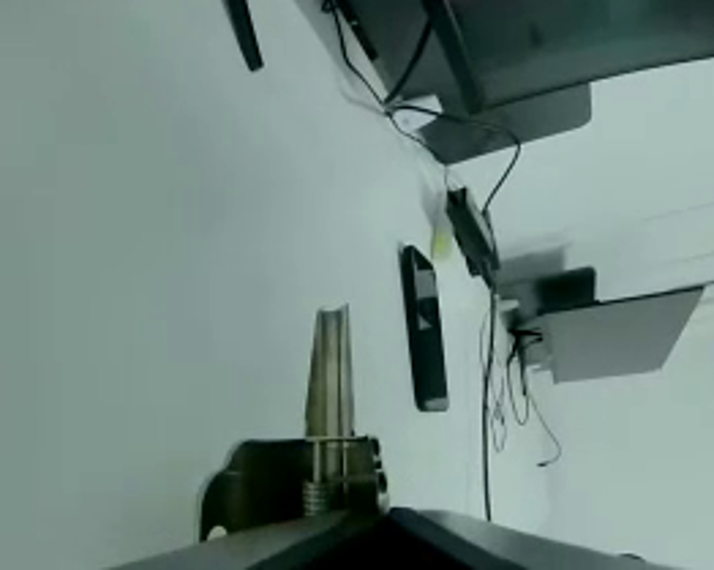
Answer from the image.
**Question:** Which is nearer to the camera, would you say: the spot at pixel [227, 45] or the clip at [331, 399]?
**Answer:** The clip at [331, 399].

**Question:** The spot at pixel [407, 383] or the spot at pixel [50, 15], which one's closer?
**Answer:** The spot at pixel [50, 15].

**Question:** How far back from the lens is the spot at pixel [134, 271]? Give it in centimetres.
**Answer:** Around 14.0 cm.

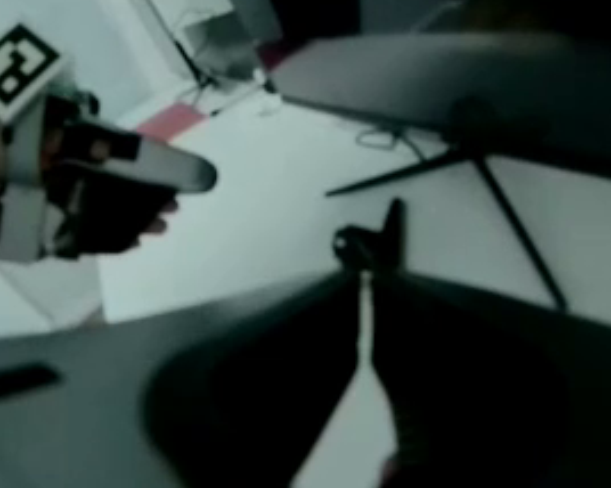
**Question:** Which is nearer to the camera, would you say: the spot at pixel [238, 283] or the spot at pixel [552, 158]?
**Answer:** The spot at pixel [552, 158].

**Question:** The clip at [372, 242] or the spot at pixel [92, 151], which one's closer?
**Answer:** The spot at pixel [92, 151].

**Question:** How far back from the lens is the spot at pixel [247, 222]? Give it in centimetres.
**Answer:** Around 53.4 cm.

